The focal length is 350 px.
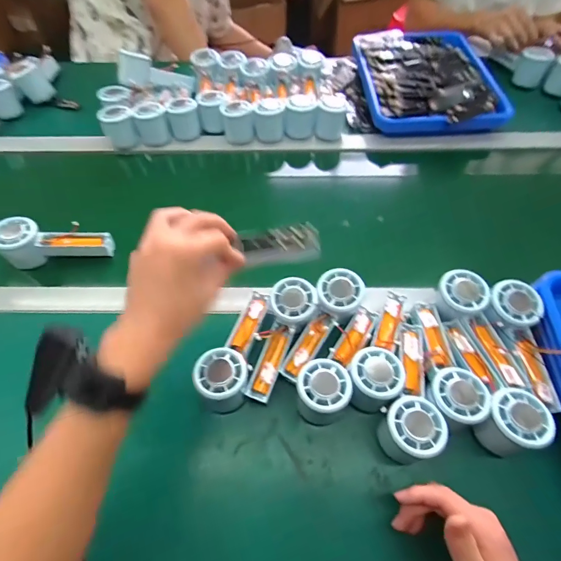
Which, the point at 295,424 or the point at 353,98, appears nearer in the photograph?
the point at 295,424

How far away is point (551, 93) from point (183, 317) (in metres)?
0.89

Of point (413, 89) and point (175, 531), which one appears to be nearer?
point (175, 531)

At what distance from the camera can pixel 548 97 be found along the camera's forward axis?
72.9 cm

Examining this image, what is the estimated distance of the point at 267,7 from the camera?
6.197 feet

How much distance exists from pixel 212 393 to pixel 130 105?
570mm

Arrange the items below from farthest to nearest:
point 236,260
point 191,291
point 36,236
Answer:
point 36,236, point 236,260, point 191,291

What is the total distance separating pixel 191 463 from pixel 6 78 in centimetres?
84.6

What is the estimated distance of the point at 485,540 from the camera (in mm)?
288

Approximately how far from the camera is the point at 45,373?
0.27 m

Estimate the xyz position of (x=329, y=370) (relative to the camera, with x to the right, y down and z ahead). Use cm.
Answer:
(5.3, 9.8, 37.7)

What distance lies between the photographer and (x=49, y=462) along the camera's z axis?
252 mm

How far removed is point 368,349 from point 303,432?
12.2 centimetres

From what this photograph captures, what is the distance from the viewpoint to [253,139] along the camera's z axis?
2.232 ft

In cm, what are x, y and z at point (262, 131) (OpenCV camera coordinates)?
(-3.4, -28.7, 66.6)

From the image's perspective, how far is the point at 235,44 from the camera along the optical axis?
4.201 feet

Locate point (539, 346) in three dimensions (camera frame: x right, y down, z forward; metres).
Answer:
(0.310, 0.079, 0.415)

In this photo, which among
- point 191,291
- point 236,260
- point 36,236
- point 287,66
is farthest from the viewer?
point 287,66

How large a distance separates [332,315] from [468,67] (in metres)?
0.66

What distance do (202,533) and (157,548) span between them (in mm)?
44

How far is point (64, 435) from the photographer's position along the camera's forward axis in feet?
0.85

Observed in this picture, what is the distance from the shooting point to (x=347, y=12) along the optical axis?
1869mm

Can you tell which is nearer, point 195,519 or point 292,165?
point 195,519
